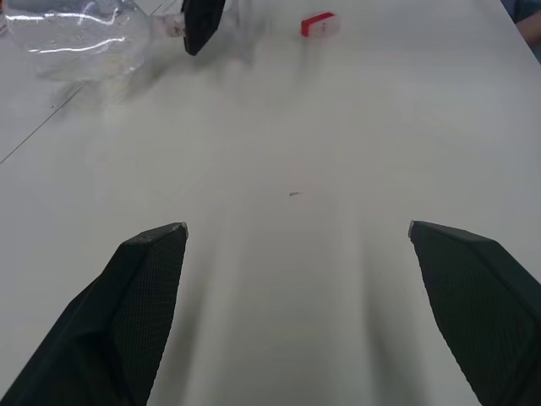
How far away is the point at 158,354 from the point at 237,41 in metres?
0.337

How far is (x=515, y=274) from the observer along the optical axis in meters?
0.065

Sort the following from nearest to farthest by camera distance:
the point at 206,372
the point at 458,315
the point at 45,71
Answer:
the point at 458,315 < the point at 206,372 < the point at 45,71

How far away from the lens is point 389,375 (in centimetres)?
12.9

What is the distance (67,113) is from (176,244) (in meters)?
0.263

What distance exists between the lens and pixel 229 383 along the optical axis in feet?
0.437

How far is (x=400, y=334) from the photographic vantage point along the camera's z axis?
13.8 cm

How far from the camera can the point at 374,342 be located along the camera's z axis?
0.452ft

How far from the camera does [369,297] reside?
0.493 ft

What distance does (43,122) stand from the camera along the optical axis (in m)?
0.285

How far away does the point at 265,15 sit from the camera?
1.247 ft

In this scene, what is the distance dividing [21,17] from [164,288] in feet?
0.867

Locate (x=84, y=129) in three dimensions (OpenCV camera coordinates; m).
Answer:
(-0.153, -0.061, 0.270)

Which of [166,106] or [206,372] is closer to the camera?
[206,372]

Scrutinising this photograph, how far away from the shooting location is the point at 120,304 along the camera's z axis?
61 millimetres

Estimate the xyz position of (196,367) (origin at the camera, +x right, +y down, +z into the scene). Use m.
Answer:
(-0.032, 0.068, 0.139)

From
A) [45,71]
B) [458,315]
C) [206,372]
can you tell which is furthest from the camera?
[45,71]

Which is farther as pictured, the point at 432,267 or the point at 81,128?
the point at 81,128

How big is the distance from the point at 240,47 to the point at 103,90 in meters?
0.138

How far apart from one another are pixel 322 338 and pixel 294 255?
0.143 ft

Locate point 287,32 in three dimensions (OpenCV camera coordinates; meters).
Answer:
(0.017, -0.179, 0.345)

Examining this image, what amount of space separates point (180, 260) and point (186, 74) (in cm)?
25.8
